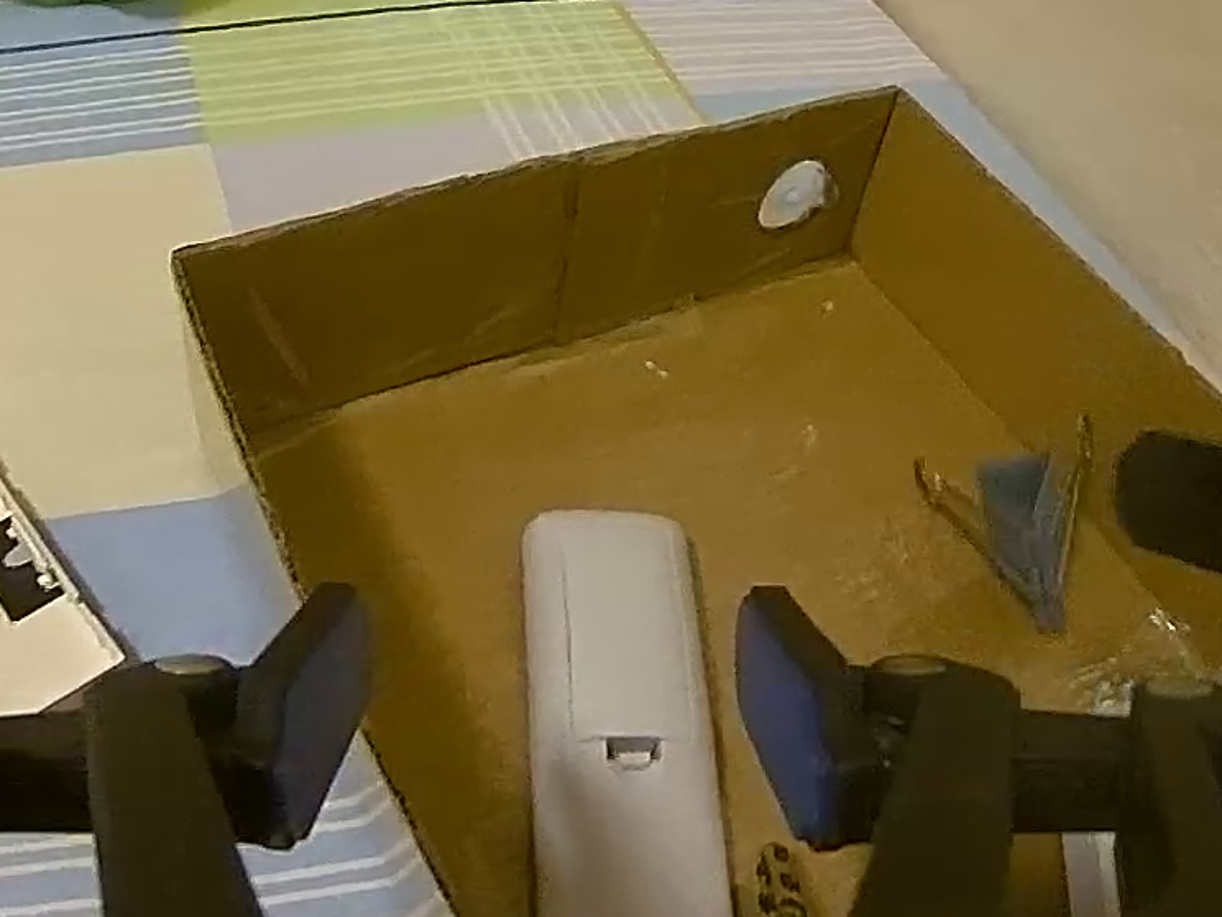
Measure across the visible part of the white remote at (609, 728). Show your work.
True span ≈ 3.8 cm
Edges: (527, 732), (711, 724)
Span in the image = sqrt((711 - 527)^2 + (732 - 724)^2) = 184 px
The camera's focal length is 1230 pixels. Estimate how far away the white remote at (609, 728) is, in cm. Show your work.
Depth = focal length * true span / span in the image = 1230 * 3.8 / 184 = 25.4 cm
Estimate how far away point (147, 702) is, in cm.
9.3
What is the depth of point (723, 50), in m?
0.464
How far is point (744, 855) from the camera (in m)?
0.237
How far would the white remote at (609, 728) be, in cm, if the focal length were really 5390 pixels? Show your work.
Depth = focal length * true span / span in the image = 5390 * 3.8 / 184 = 111.3 cm
